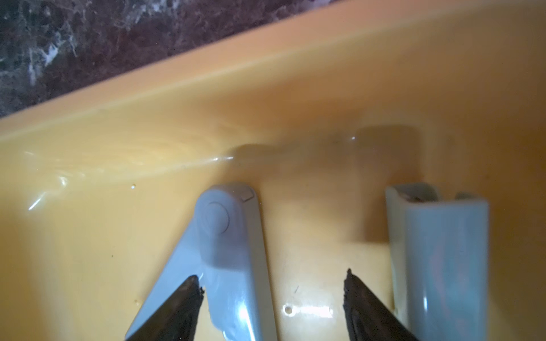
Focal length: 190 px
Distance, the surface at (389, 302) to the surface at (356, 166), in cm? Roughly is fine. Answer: Best guess: 8 centimeters.
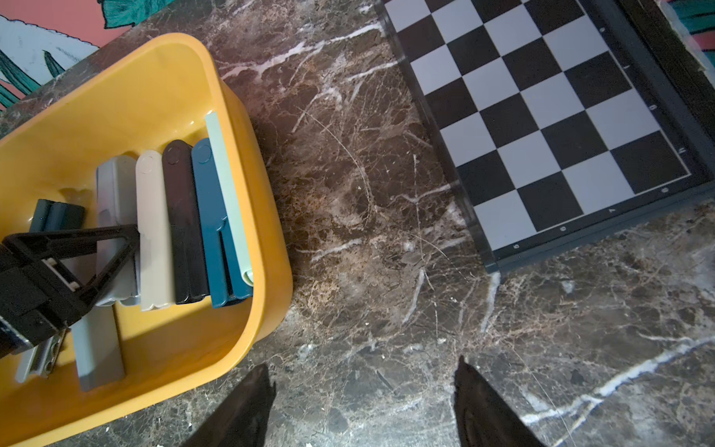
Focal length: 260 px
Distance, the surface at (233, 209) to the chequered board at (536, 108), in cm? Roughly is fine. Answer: Best guess: 23 centimeters.
